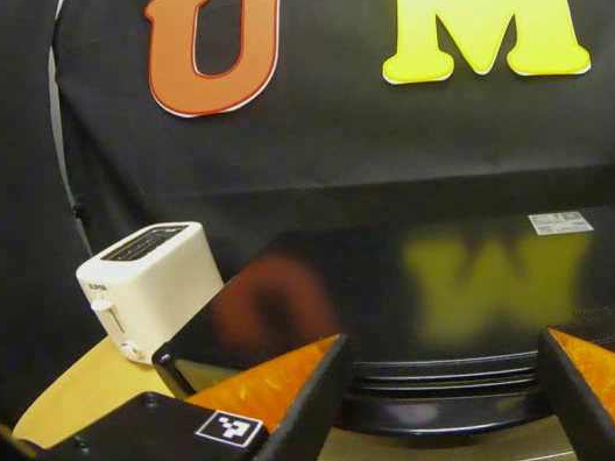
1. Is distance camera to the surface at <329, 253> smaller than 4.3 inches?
No
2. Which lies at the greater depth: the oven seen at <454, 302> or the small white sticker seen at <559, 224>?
The small white sticker
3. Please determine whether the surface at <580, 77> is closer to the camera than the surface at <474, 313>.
No
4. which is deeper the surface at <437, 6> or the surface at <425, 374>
The surface at <437, 6>
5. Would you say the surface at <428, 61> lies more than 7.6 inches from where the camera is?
Yes
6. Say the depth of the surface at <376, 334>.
Roughly 6.7 inches
